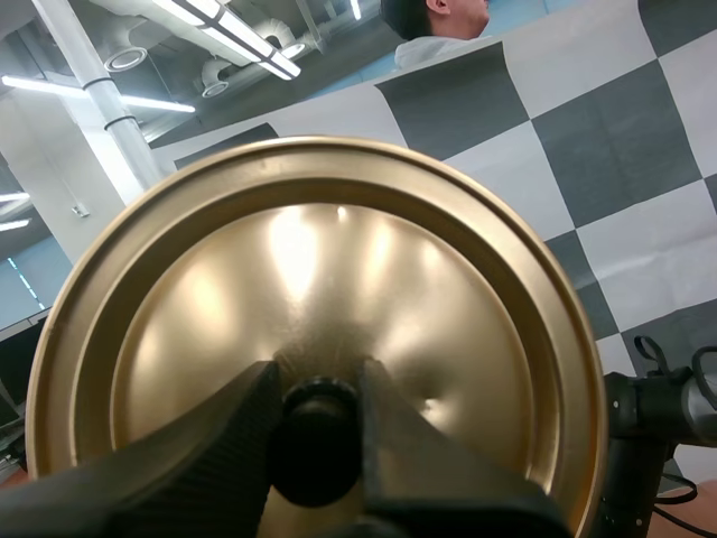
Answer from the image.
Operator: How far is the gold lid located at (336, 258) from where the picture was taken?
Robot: About 5.7 inches.
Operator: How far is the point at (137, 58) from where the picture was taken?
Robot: About 137.9 inches.
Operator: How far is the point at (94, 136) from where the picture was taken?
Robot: About 173.7 inches.
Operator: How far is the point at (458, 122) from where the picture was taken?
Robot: About 23.2 inches.
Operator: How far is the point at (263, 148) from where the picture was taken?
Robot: About 5.6 inches.
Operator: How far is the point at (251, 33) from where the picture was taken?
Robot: About 129.7 inches.
